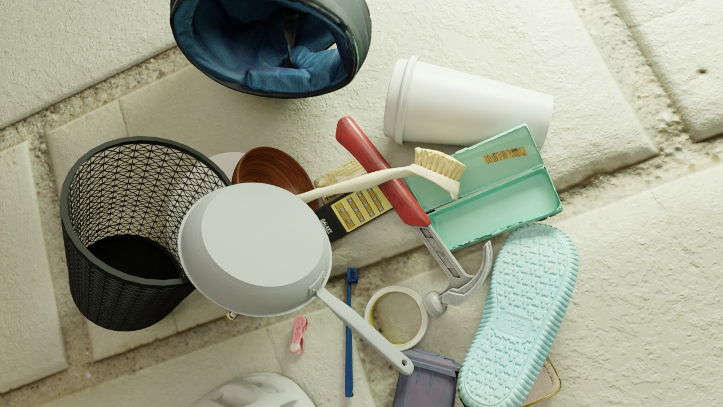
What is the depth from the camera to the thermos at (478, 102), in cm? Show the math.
Opposite edges: (387, 94), (547, 133)
True size parallel to the image plane ≈ 23.9 cm
Size in the image = sqrt((547 - 387)^2 + (133 - 94)^2) = 165 px
Focal length ≈ 520 px
Distance from the camera = focal length * true size / size in the image = 520 * 23.9 / 165 = 75.3 cm
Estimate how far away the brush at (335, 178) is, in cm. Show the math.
Opposite edges: (319, 200), (367, 172)
True size parallel to the image plane ≈ 8.7 cm
Size in the image = sqrt((367 - 319)^2 + (200 - 172)^2) = 56 px
Distance from the camera = focal length * true size / size in the image = 520 * 8.7 / 56 = 80.8 cm
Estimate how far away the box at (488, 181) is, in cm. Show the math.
Opposite edges: (422, 208), (542, 158)
True size parallel to the image plane ≈ 18.4 cm
Size in the image = sqrt((542 - 422)^2 + (208 - 158)^2) = 130 px
Distance from the camera = focal length * true size / size in the image = 520 * 18.4 / 130 = 73.6 cm
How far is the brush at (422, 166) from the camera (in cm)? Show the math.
Opposite edges: (297, 195), (459, 191)
True size parallel to the image plane ≈ 22.5 cm
Size in the image = sqrt((459 - 297)^2 + (195 - 191)^2) = 162 px
Distance from the camera = focal length * true size / size in the image = 520 * 22.5 / 162 = 72.2 cm
